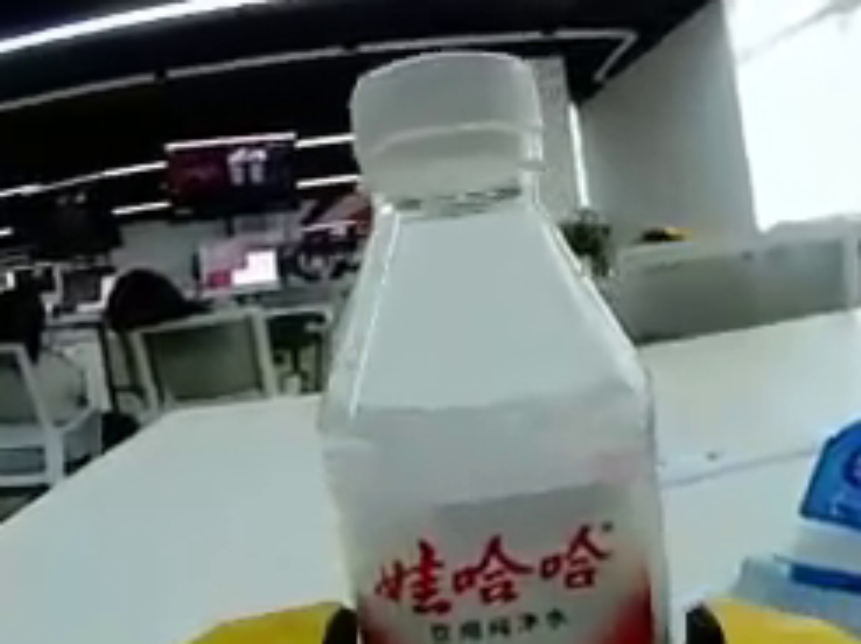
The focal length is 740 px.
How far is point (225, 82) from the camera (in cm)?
507.6
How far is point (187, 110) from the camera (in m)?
4.941
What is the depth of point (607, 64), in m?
6.123
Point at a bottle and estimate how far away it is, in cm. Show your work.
Pixel: (488, 411)
Opposite edges: (339, 514), (656, 482)
Size in pixels = sqrt((656 - 339)**2 + (514 - 482)**2) = 319 px
Actual size ~ 4.9 cm
Distance = focal length * actual size / size in pixels = 740 * 4.9 / 319 = 11.4 cm
